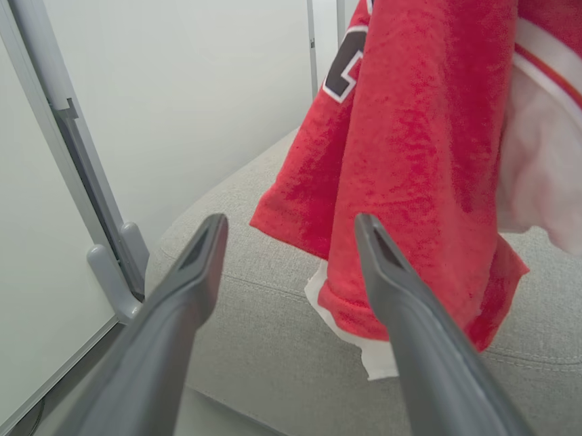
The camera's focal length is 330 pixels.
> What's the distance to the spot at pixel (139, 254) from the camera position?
~727 millimeters
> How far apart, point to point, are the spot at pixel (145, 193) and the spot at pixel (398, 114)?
~689 millimeters
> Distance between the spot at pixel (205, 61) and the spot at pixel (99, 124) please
~341 millimeters
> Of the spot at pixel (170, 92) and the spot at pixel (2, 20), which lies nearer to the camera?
the spot at pixel (2, 20)
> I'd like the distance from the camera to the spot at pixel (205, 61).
~817 millimeters
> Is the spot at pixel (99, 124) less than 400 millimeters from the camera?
no
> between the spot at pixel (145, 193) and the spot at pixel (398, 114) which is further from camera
the spot at pixel (145, 193)
